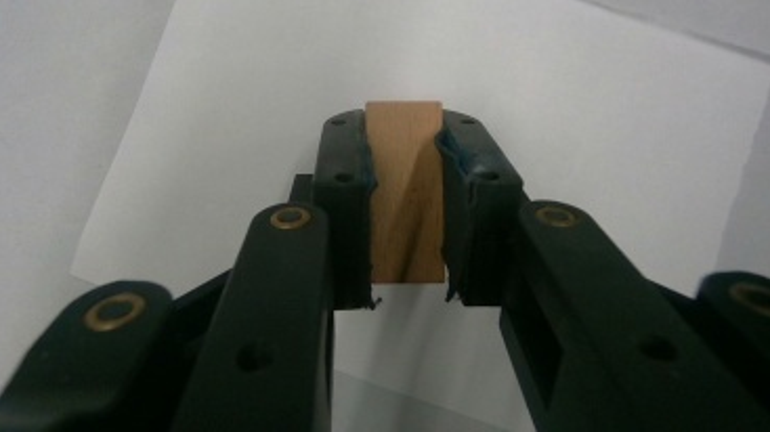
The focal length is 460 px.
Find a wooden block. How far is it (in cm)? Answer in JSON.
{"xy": [403, 122], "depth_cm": 9.8}
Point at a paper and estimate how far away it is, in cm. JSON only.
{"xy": [328, 19], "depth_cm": 11.4}
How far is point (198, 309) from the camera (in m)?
0.071
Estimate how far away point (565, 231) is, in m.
0.074
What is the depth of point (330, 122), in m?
0.107
